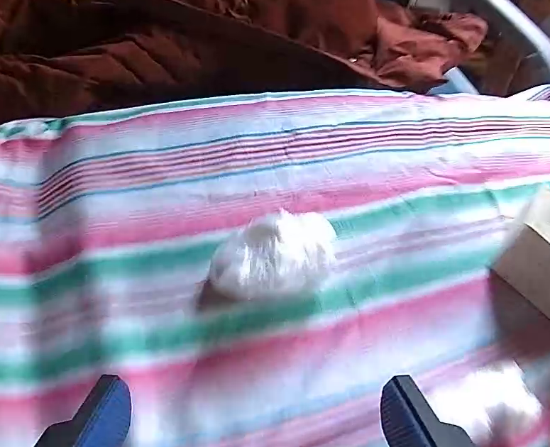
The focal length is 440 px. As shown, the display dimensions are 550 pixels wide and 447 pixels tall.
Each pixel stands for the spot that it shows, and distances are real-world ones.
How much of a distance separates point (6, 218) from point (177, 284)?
122mm

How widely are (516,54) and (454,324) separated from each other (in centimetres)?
56.9

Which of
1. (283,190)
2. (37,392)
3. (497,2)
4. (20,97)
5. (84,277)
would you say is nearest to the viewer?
(37,392)

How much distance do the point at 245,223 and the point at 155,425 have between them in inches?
4.96

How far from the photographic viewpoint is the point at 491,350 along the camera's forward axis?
236mm

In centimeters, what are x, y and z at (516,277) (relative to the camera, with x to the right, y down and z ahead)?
(16.3, 3.3, 26.1)

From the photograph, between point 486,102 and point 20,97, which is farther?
point 486,102

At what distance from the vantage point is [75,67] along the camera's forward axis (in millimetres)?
336

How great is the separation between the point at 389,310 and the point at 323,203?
0.080m

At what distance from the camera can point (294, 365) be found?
0.696 ft

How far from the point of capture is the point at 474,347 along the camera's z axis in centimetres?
23.5

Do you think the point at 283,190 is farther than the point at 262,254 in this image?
Yes

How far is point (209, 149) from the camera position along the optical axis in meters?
0.288

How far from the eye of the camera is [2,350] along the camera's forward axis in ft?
0.628

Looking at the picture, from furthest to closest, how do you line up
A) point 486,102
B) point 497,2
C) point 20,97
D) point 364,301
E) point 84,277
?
point 497,2, point 486,102, point 20,97, point 364,301, point 84,277

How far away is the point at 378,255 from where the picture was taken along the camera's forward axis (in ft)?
0.853

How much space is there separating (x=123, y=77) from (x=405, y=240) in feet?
0.891

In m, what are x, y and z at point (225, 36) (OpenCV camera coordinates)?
(-0.044, -0.173, 0.374)

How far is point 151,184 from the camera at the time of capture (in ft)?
0.866

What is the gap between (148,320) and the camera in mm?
212

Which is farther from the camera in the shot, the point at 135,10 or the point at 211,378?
the point at 135,10

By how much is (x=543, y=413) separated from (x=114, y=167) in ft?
1.033

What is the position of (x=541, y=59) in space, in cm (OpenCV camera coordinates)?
(40.7, -25.9, 54.5)
